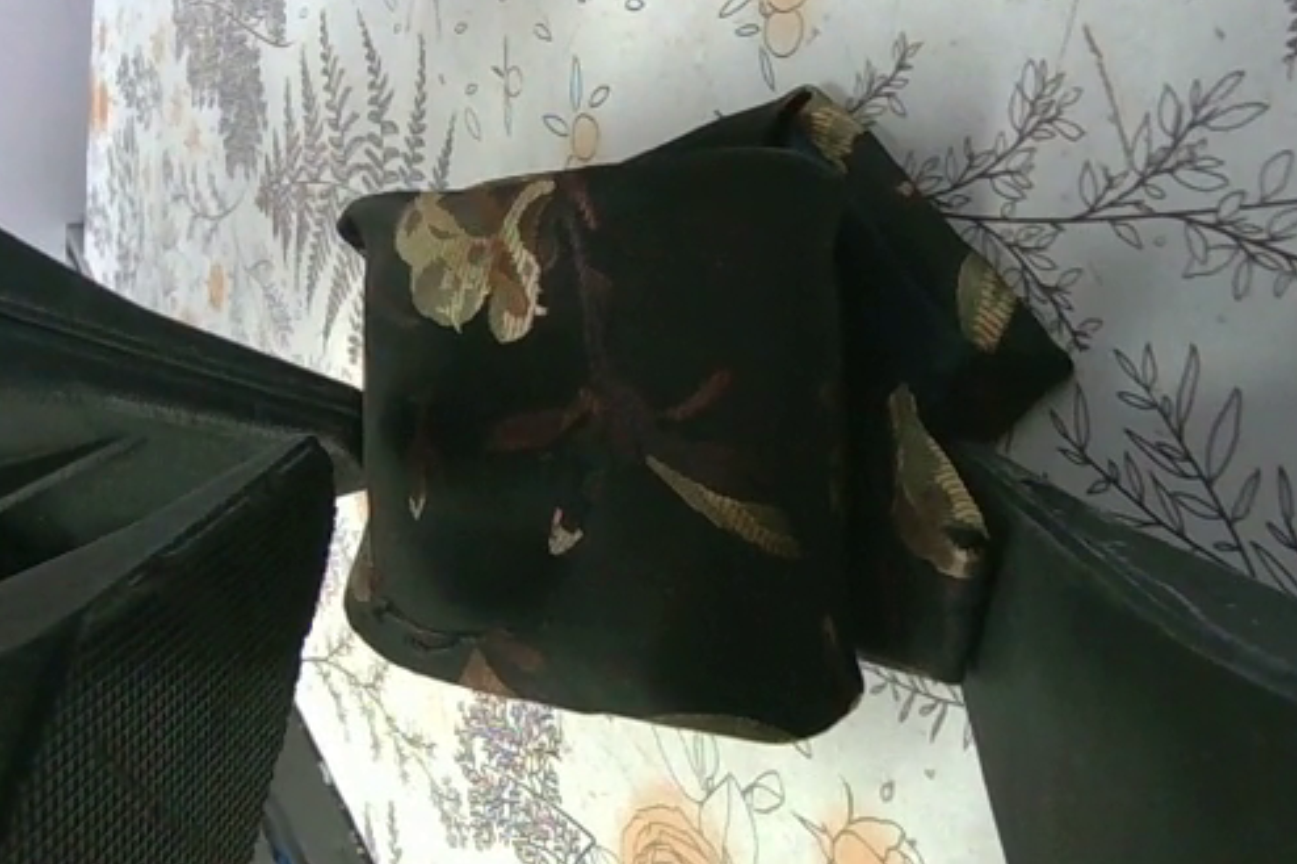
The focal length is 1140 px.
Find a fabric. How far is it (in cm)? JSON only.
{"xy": [599, 558], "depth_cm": 13.6}
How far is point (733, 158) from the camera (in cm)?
13.1
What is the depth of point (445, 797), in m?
0.29
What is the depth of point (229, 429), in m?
0.17
